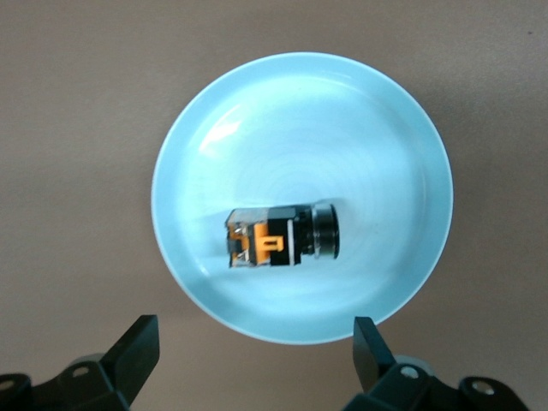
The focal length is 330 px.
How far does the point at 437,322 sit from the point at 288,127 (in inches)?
7.07

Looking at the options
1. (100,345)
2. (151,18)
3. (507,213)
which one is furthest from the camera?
(100,345)

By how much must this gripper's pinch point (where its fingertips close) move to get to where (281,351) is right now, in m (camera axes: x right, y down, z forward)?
(0.014, 0.048, 0.091)

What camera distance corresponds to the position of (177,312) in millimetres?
250

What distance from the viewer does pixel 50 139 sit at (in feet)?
0.72

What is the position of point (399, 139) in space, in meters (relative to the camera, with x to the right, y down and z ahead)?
(0.075, -0.043, 0.204)

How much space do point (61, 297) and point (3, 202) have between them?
0.261 feet

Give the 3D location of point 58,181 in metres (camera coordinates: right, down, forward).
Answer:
(-0.151, -0.019, 0.228)

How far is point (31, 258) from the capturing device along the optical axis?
0.24 metres

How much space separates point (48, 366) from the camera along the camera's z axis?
266 millimetres

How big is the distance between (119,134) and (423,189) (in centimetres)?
20.0

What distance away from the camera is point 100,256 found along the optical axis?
0.24 metres

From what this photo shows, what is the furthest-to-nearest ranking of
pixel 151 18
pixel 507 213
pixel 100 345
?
1. pixel 100 345
2. pixel 507 213
3. pixel 151 18

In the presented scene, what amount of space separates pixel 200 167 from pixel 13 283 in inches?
6.89

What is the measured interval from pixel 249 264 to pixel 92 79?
6.09 inches

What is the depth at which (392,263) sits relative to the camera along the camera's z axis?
22.5cm

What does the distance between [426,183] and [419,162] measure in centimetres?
1.4

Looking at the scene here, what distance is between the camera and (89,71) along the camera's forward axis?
209 mm

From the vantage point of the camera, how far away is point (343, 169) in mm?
214

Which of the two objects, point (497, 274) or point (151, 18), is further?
point (497, 274)

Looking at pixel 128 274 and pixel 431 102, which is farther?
pixel 128 274

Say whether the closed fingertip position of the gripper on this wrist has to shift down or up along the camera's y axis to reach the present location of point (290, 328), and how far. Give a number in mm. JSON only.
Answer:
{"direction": "down", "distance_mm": 22}

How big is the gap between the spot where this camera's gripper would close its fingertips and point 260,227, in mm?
59

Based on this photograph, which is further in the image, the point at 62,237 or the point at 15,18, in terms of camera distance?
the point at 62,237

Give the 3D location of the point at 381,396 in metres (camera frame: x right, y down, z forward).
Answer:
(0.028, 0.050, 0.088)

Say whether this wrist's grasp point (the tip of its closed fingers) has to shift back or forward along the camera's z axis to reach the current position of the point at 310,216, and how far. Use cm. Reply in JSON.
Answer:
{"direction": "forward", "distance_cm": 3.8}

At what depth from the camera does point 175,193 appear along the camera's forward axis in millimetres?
215
